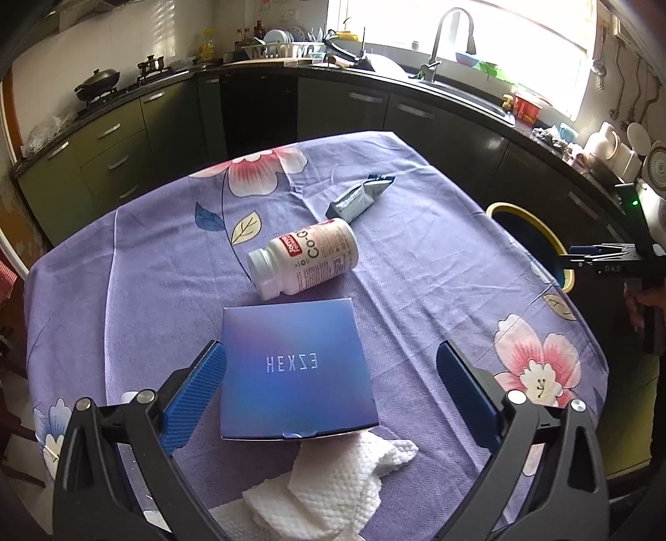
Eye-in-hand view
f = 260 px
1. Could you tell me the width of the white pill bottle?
The span of the white pill bottle from edge to edge is 4.5 cm.
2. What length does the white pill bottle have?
From one end to the other, the white pill bottle is roughly 8.6 cm.
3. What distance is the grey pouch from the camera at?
The grey pouch has a depth from the camera of 27.8 cm.
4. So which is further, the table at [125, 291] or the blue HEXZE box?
Of the table and the blue HEXZE box, the one sitting further away is the table.
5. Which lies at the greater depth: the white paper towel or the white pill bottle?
Between the white paper towel and the white pill bottle, the object deeper in the scene is the white pill bottle.
